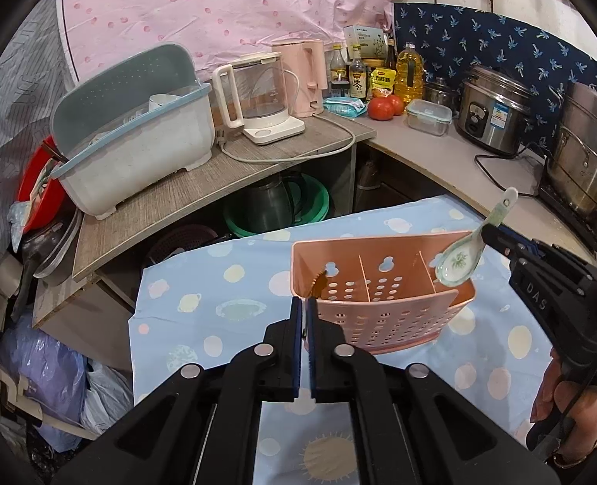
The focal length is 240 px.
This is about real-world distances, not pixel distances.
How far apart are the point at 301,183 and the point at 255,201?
0.148m

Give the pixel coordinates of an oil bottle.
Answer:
(410, 73)

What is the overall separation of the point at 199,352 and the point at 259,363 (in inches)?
10.72

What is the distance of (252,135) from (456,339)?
58.7cm

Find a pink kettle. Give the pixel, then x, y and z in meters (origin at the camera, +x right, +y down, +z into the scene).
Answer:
(303, 79), at (0.012, -0.462, 0.562)

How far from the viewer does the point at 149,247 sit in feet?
2.226

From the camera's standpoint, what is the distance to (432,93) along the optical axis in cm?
68.8

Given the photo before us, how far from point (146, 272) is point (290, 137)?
46.0 cm

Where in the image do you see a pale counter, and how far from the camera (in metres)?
(450, 160), 0.501 metres

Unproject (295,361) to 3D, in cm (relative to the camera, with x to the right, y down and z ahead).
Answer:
(-0.1, 4.2, 7.7)

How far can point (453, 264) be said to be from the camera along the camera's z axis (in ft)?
0.587

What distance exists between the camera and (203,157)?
50.9 cm

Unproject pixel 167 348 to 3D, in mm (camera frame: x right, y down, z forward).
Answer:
(-194, 156, 288)

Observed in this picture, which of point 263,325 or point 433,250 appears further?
point 263,325

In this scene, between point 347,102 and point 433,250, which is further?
point 347,102

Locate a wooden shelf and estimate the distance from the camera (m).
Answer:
(179, 207), 0.416 m

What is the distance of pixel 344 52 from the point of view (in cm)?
74.9

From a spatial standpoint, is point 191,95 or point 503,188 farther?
point 503,188

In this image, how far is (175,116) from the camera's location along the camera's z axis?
38.0 centimetres

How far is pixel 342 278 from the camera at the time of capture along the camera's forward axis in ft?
0.798

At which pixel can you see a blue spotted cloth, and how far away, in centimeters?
(233, 300), 34.1 centimeters

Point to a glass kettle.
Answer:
[260, 102]

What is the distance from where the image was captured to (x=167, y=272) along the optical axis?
39.0cm
